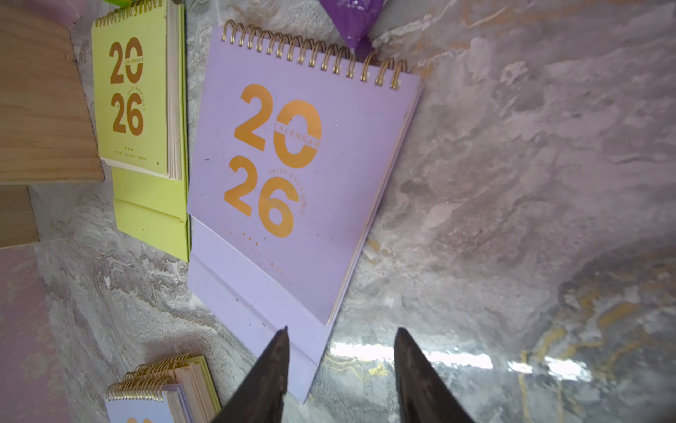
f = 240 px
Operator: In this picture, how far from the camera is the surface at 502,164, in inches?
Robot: Estimated at 4.2 inches.
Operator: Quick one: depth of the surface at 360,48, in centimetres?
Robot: I'd say 11.8 centimetres.
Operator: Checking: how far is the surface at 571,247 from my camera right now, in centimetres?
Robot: It's about 9.8 centimetres away.
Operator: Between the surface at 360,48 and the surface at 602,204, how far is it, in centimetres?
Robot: About 12.0 centimetres.
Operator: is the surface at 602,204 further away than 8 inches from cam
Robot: No
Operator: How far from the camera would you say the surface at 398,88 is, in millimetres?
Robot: Close to 109 millimetres.
